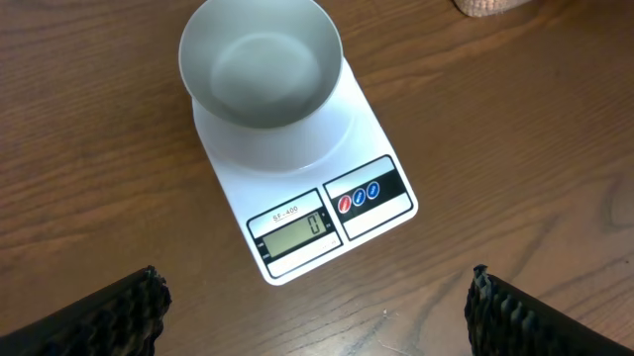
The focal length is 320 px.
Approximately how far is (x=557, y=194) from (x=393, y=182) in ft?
0.583

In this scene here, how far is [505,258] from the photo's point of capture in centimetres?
30.7

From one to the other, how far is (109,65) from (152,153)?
0.102 metres

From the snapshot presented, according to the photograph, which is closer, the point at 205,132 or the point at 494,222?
the point at 205,132

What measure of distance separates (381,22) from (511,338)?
0.339 metres

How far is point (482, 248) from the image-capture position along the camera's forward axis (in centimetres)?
30.7

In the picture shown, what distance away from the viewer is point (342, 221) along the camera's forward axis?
0.283 metres

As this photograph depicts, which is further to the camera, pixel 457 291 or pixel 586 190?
pixel 586 190

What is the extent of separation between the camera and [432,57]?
1.122 ft

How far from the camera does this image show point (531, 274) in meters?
0.306

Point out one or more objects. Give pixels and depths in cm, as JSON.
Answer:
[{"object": "bowl", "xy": [260, 68], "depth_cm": 27.8}, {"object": "scale", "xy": [287, 173], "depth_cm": 26.9}]

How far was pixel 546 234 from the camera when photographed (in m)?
0.315

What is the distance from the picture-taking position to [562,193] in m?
0.324

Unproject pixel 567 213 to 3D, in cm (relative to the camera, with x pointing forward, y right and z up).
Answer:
(32.1, 25.0, -3.5)

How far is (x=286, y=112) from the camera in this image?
0.885ft

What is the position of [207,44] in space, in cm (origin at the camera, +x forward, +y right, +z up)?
(25.6, -8.9, 10.8)

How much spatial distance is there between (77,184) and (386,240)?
28.7cm

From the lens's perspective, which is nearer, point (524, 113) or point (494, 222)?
point (494, 222)
